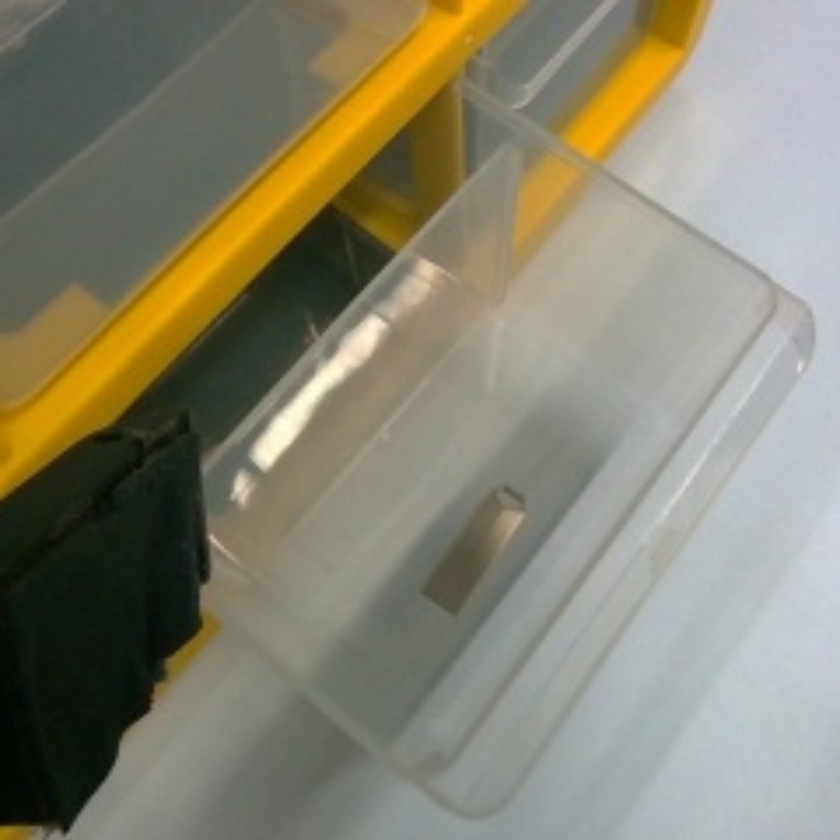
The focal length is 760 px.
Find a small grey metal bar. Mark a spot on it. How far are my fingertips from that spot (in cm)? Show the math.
Where the fingertips would meet: at (537, 471), depth ≈ 11.4 cm
Small grey metal bar: at (474, 554), depth ≈ 23.7 cm
Forward = object depth − fingertip depth = 23.7 − 11.4 = 12.3 cm
Right of the fingertips ≈ -0.9 cm
Down from the fingertips ≈ 3.4 cm
Straight-line distance = √(forward² + right² + down²) = √(12.3² + (-0.9)² + 3.4²) = 12.8 cm
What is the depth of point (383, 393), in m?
0.237
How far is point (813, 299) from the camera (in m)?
0.268
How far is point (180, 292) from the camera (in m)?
0.136
